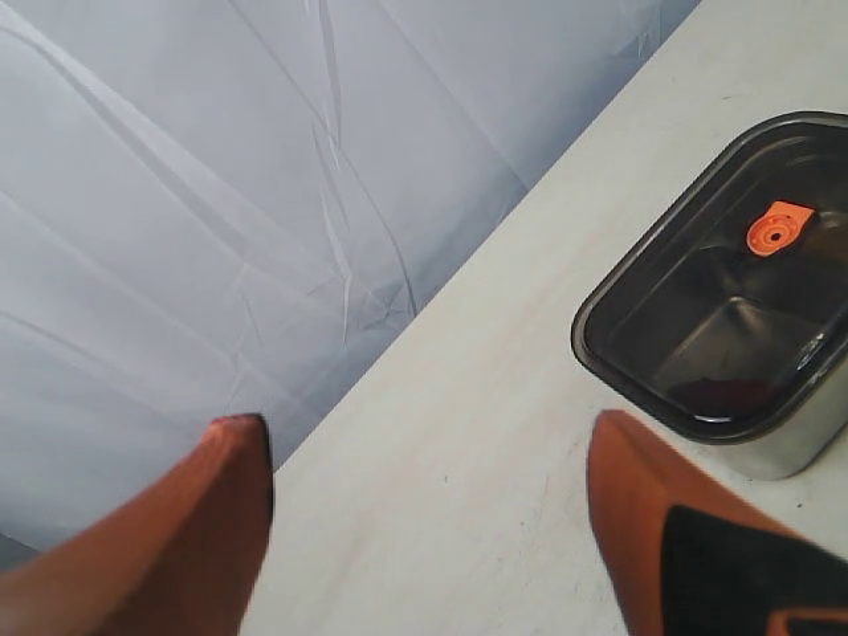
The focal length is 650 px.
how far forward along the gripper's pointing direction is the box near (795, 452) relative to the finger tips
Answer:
7 in.
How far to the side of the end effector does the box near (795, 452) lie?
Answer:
7 in to the right.
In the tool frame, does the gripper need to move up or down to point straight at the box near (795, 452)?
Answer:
Down.
